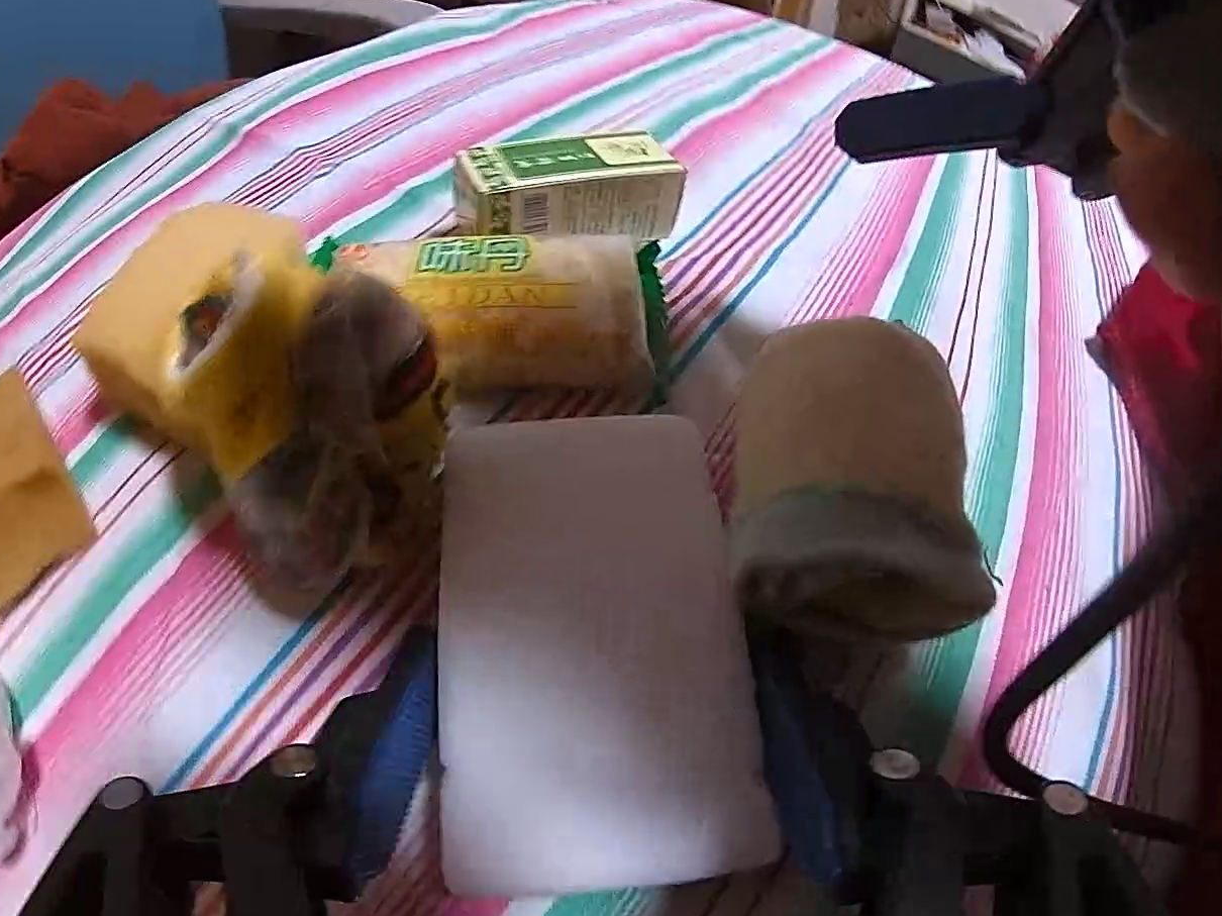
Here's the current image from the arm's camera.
In a camera frame with z pointing forward, is the z-offset from the biscuit packet at pixel (524, 315) to the cloth roll positive or negative? Answer: negative
A sideways reach starts at the white block at pixel (596, 658) and ends at the cloth roll. Which image direction is that, left or right? Answer: right
Which way should a wrist camera swing, left or right, to re-center its view from the cloth roll to the white block at pixel (596, 658)? Answer: left
When painting this scene from back to front, would the biscuit packet at pixel (524, 315) be painted after the cloth roll? Answer: no
